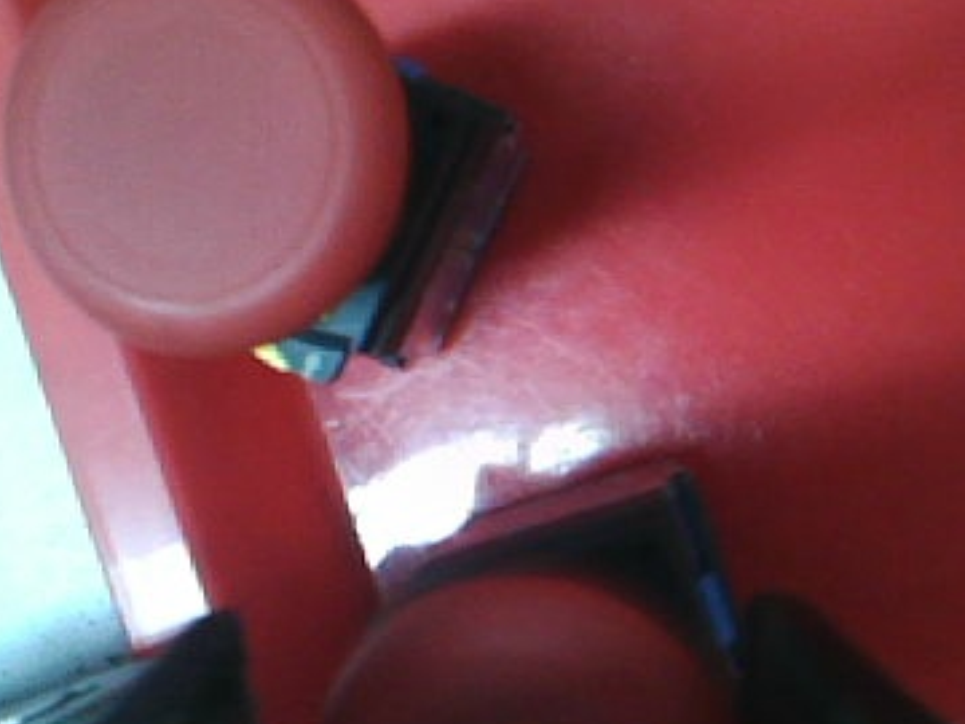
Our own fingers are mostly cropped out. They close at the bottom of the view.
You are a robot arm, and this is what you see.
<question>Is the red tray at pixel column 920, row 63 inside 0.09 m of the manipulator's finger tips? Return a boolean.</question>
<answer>false</answer>
